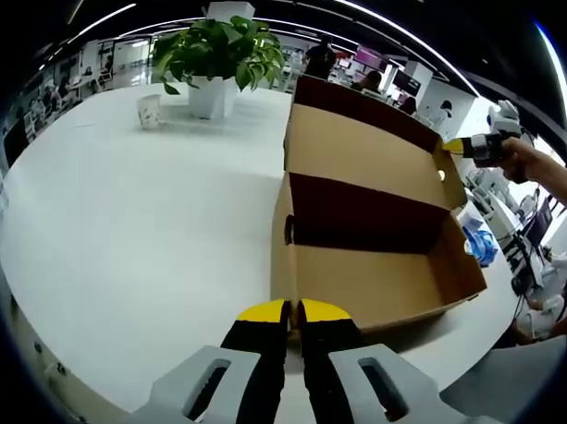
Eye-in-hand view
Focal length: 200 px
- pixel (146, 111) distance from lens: 351 mm
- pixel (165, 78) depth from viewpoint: 379 mm
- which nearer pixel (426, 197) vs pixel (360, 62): pixel (426, 197)
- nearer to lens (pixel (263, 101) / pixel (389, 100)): pixel (263, 101)
